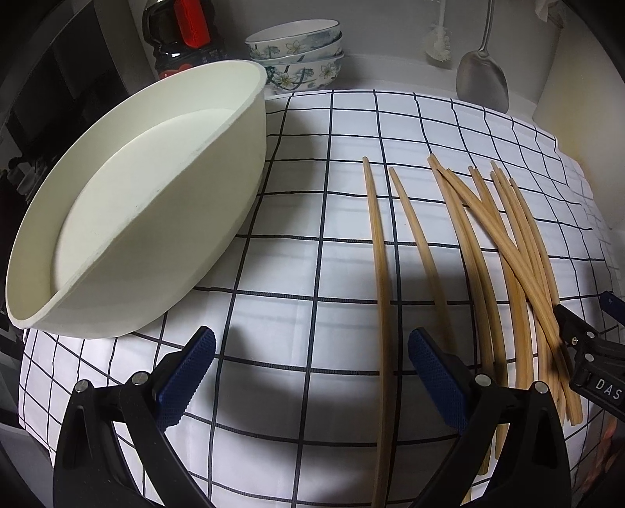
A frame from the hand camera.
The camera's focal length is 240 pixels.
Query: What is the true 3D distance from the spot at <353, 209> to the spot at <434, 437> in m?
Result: approximately 0.151 m
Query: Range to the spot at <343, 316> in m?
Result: approximately 0.127 m
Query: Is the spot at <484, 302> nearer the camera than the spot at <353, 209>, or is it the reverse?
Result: the spot at <484, 302>
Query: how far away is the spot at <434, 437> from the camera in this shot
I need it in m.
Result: approximately 0.089 m
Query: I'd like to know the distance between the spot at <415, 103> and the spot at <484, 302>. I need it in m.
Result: approximately 0.219 m
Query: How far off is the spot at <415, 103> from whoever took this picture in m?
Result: approximately 0.207 m
